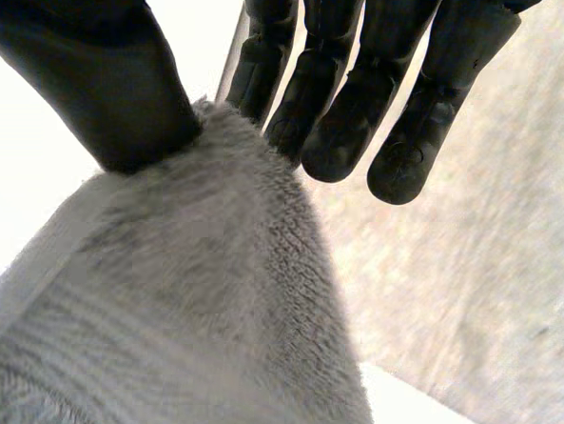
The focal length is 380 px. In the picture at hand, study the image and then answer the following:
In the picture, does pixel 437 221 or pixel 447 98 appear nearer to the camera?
pixel 447 98

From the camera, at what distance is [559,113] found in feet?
1.558

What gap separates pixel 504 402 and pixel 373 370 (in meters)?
0.173

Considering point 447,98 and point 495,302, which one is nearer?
point 447,98

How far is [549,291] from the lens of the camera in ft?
1.540

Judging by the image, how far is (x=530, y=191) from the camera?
0.487 meters

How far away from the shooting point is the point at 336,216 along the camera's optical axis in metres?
0.636

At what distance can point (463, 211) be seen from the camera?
0.529 metres

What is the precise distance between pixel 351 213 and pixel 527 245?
0.249 m

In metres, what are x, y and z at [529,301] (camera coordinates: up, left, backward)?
(-0.115, -0.317, -0.480)

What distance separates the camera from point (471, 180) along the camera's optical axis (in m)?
0.526

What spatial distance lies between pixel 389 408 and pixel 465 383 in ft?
0.377

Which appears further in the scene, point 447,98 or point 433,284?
point 433,284

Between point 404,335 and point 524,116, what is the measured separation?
0.349 metres

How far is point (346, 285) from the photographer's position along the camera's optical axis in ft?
2.024

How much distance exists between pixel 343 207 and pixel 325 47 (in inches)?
19.68

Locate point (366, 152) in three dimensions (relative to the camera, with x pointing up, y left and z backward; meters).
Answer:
(0.097, -0.138, -0.612)

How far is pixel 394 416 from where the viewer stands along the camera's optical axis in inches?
18.72

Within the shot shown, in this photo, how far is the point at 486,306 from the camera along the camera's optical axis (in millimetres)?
506

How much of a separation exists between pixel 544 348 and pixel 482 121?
306 mm

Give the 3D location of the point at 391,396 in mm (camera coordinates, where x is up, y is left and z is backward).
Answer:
(-253, -150, -516)
